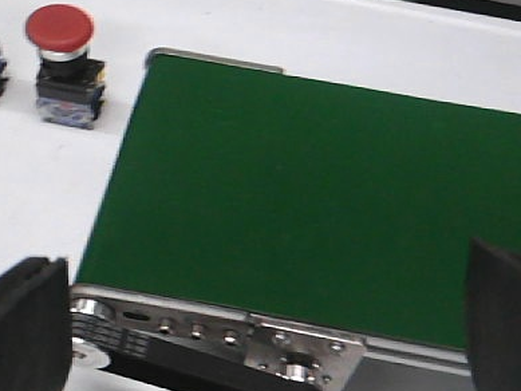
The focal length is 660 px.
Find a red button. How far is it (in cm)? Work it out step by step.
Pixel: (58, 26)
Endpoints: (26, 28), (93, 28)
Span in the image = 93 - 26 = 67 px
Actual span ≈ 3.7 cm
Distance from the camera = focal length × actual span / span in the image = 660 × 3.7 / 67 = 36.4 cm
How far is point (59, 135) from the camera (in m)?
0.422
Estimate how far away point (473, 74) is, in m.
0.503
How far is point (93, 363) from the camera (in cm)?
28.1
